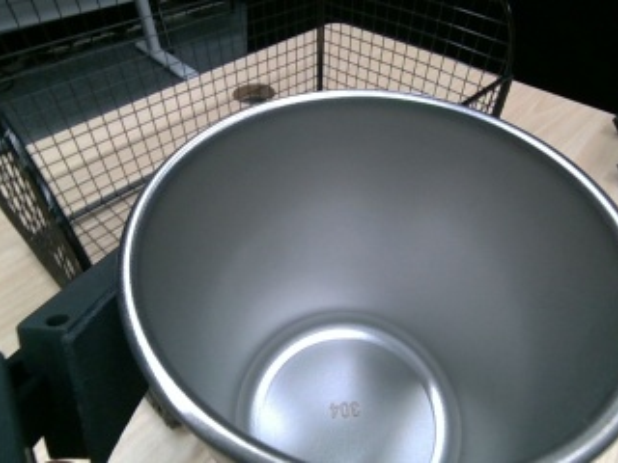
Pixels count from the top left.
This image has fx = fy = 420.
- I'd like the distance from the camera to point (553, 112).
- Around 47.3 centimeters.
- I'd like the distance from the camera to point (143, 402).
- Around 24.1 centimeters.
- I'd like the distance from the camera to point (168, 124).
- Around 45.2 centimeters.
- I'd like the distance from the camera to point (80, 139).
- Around 43.8 centimeters.
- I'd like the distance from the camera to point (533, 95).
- Around 50.5 centimeters.
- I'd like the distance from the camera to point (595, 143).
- Around 42.7 centimeters.
